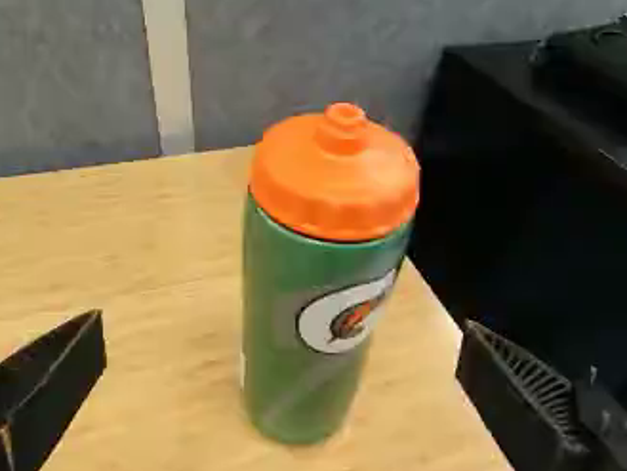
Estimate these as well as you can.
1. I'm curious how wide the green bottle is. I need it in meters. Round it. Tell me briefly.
Looks like 0.07m.
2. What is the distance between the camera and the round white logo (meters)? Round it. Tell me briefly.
Roughly 0.20m.
